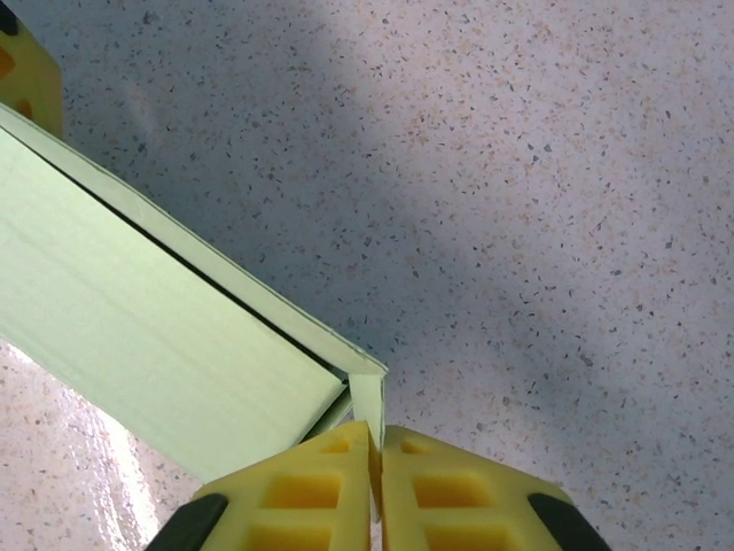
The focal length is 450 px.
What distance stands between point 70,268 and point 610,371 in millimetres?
223

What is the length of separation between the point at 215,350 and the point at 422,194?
14.9 centimetres

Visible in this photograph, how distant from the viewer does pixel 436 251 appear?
8.73 inches

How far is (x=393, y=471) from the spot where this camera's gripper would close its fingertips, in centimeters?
2.3

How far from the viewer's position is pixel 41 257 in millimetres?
109

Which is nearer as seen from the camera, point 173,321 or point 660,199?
point 173,321

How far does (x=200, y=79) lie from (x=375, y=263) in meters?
0.133

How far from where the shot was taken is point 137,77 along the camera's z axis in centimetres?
23.1

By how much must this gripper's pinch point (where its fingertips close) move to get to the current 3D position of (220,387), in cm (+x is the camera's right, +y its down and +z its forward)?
(-3.6, -0.9, 1.3)

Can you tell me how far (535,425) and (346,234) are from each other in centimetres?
12.8

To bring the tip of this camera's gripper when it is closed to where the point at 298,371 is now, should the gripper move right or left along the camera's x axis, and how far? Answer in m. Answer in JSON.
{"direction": "left", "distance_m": 0.018}

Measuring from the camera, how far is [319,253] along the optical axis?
0.722 feet

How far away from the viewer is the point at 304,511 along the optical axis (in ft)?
0.199

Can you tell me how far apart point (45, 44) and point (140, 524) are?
0.802 ft

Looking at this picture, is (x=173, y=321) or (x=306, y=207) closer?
(x=173, y=321)

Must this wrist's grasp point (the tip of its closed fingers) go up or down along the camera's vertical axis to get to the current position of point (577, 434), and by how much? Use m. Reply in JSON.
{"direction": "down", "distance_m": 0.038}

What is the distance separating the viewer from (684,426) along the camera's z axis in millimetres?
213

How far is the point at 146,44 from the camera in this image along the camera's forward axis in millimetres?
234

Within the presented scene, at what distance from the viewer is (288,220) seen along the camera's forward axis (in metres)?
0.222

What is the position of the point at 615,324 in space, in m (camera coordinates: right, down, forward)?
(0.121, 0.022, 0.219)

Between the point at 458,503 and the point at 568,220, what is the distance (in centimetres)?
18.7

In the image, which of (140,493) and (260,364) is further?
(140,493)

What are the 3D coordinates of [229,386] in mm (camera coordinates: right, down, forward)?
(-33, 25, 106)

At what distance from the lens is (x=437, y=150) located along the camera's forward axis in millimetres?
230

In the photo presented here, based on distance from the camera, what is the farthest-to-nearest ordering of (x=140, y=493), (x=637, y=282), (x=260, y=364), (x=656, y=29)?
(x=656, y=29) > (x=637, y=282) > (x=140, y=493) > (x=260, y=364)

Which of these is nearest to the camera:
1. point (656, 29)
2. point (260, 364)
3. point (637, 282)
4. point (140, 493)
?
point (260, 364)

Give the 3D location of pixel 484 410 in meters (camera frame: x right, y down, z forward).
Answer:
(0.055, 0.061, 0.211)
